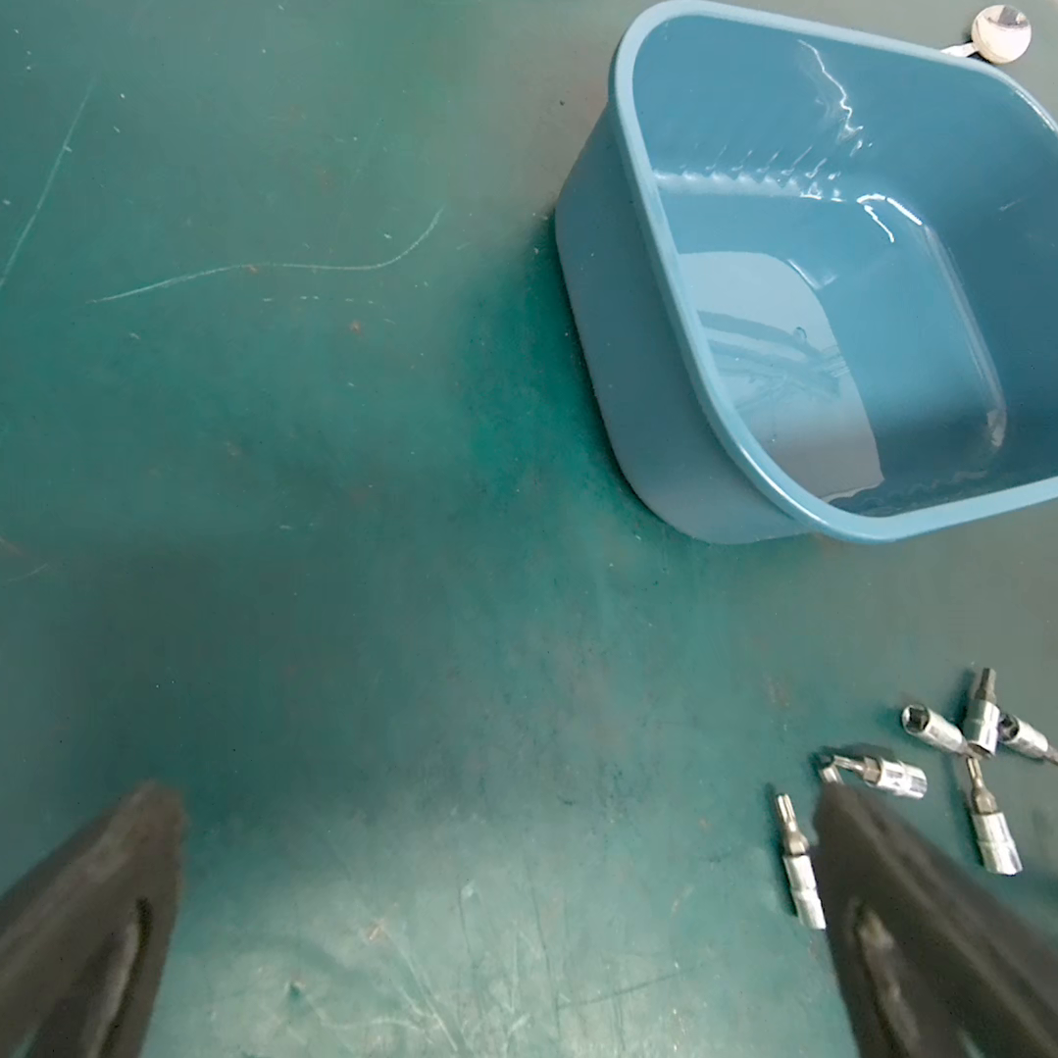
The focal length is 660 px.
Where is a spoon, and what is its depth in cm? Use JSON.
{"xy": [1003, 31], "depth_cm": 41.1}
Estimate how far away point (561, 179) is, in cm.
24.1
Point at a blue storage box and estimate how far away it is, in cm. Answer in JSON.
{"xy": [879, 350], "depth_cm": 27.8}
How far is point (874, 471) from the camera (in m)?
0.26
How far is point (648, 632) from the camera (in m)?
0.20
